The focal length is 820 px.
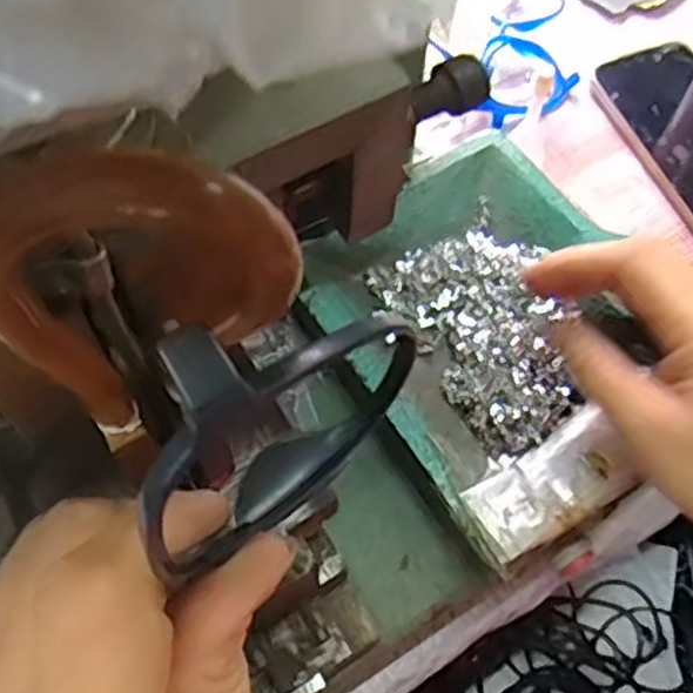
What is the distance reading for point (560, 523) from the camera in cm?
34.6

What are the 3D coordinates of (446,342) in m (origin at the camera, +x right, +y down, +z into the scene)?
(0.049, -0.002, 0.399)

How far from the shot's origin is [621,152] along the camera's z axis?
0.519 meters

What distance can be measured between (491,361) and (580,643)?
273 mm

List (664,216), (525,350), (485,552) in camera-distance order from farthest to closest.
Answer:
1. (664,216)
2. (525,350)
3. (485,552)

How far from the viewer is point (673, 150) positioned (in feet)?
1.686

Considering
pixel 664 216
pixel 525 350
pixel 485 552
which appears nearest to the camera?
pixel 485 552

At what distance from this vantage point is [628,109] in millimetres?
529

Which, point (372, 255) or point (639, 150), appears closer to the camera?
point (372, 255)

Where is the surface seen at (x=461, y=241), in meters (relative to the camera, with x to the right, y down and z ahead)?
(0.059, -0.055, 0.420)

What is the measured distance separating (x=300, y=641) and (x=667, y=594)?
341mm

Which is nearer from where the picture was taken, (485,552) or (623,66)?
(485,552)

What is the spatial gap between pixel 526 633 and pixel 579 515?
24.7 cm

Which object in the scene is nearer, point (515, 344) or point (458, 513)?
point (458, 513)

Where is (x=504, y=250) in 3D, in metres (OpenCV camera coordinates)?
(0.081, -0.049, 0.415)

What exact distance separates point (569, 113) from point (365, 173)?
1.403ft

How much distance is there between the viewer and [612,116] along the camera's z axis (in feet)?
1.743

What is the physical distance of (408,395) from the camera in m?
0.371

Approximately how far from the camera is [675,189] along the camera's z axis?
0.502 meters

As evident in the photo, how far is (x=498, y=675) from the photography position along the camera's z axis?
57.8cm

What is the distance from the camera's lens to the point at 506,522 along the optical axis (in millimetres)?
344

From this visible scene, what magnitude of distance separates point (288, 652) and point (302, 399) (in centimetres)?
11.4

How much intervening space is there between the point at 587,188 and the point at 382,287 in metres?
0.190
